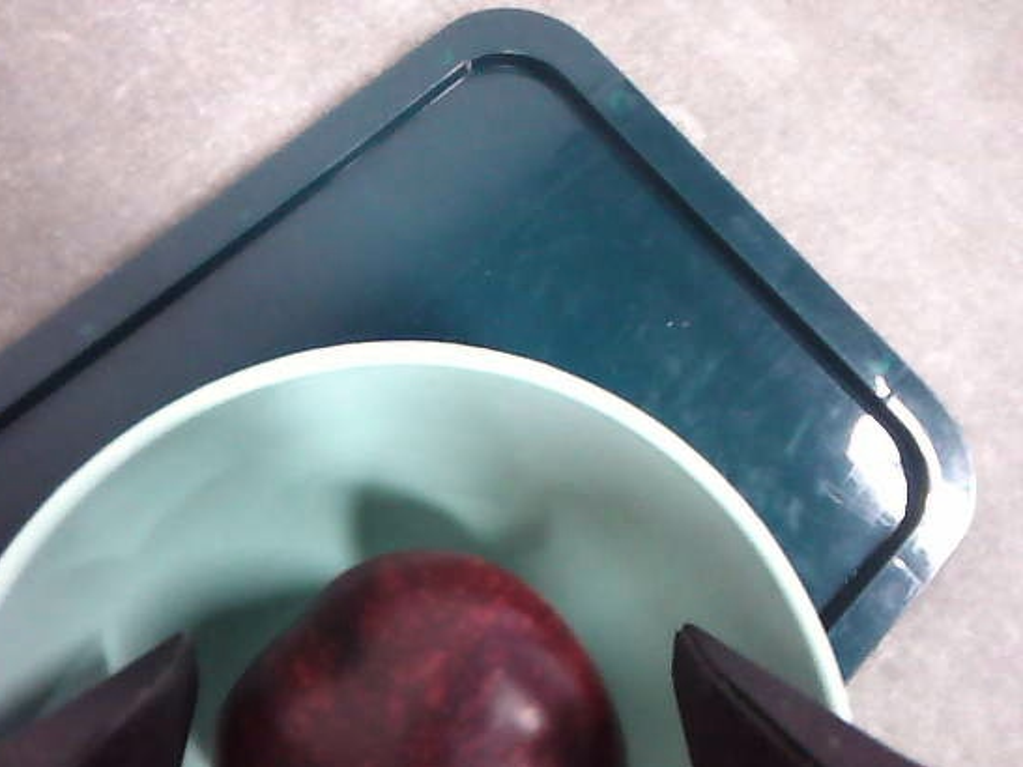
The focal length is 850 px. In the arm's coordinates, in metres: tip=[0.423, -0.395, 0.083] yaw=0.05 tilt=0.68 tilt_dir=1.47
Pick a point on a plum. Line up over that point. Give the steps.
Plum: pixel (421, 736)
Going straight down, the gripper lands at: (445, 654)
Error right in the image ≈ -0.006 m
Error up in the image ≈ -0.011 m
Image right, in the arm's axes = (cos(yaw), sin(yaw)) = (cos(0.05), sin(0.05)) = (0.999, 0.050)
Image up, in the arm's axes = (-sin(yaw), cos(yaw)) = (-0.050, 0.999)
Move = error right × image right + error up × image up = -0.006 × (0.999, 0.050) + (-0.011) × (-0.050, 0.999) = (-0.005, -0.011) m
New position = tip + move = (0.423, -0.395) + (-0.005, -0.011) = (0.418, -0.406) m
Distance to move = √((-0.005)² + (-0.011)²) = 0.012 m
Lined up before the move (within 0.02 m)? 0.012 < 0.02, so yes
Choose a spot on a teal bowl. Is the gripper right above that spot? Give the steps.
Teal bowl: pixel (389, 431)
Going straight down, the gripper lands at: (445, 654)
Error right in the image ≈ -0.008 m
Error up in the image ≈ 0.037 m
Image right, in the arm's axes = (cos(yaw), sin(yaw)) = (cos(0.05), sin(0.05)) = (0.999, 0.050)
Image up, in the arm's axes = (-sin(yaw), cos(yaw)) = (-0.050, 0.999)
Move = error right × image right + error up × image up = -0.008 × (0.999, 0.050) + 0.037 × (-0.050, 0.999) = (-0.010, 0.037) m
New position = tip + move = (0.423, -0.395) + (-0.010, 0.037) = (0.413, -0.358) m
Distance to move = √((-0.010)² + 0.037²) = 0.038 m
Lined up (within 0.02 m)? 0.038 ≥ 0.02, so no
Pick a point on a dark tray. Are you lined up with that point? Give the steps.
Dark tray: pixel (612, 246)
Going straight down, the gripper lands at: (445, 654)
Error right in the image ≈ 0.044 m
Error up in the image ≈ 0.095 m
Image right, in the arm's axes = (cos(yaw), sin(yaw)) = (cos(0.05), sin(0.05)) = (0.999, 0.050)
Image up, in the arm's axes = (-sin(yaw), cos(yaw)) = (-0.050, 0.999)
Move = error right × image right + error up × image up = 0.044 × (0.999, 0.050) + 0.095 × (-0.050, 0.999) = (0.039, 0.097) m
New position = tip + move = (0.423, -0.395) + (0.039, 0.097) = (0.462, -0.298) m
Distance to move = √(0.039² + 0.097²) = 0.105 m
Lined up (within 0.02 m)? 0.105 ≥ 0.02, so no
